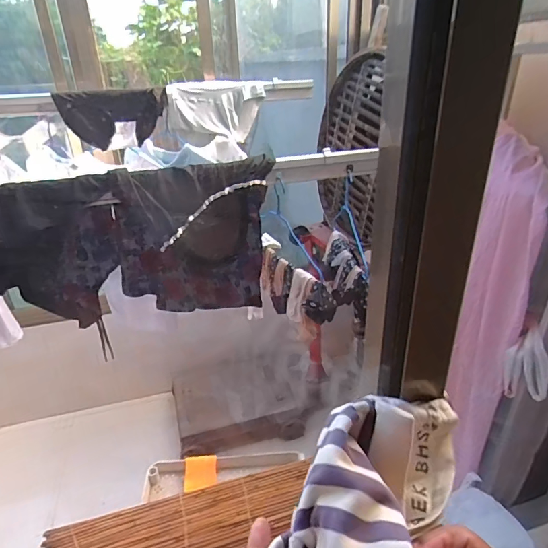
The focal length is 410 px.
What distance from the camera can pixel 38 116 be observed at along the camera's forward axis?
2240 mm

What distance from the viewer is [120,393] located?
2428 millimetres

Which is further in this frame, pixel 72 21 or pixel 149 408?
pixel 149 408

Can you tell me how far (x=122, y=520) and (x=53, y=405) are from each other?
5.953ft

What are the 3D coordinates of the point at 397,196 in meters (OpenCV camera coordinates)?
(0.087, -0.054, 0.292)

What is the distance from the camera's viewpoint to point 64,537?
750mm

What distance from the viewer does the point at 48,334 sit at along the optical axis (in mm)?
2296

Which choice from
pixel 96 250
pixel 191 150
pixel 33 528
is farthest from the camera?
pixel 33 528

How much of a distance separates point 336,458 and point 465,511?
0.801 m

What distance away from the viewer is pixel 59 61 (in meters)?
1.751

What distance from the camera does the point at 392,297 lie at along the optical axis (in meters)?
0.325

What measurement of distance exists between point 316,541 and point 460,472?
1079 millimetres

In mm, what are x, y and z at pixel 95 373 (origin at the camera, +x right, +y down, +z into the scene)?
(-1031, 579, 2389)

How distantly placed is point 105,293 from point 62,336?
805 millimetres

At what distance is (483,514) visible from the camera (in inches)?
34.11

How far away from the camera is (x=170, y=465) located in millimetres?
904

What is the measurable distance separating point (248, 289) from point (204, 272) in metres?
0.080

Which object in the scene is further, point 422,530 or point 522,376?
point 522,376

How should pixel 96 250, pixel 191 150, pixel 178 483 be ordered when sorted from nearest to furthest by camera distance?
pixel 96 250 → pixel 178 483 → pixel 191 150

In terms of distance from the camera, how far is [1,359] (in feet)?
7.133

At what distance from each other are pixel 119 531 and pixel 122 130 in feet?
3.893

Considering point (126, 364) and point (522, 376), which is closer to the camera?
point (522, 376)

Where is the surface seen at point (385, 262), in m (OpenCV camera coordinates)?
(0.086, -0.009, 0.320)
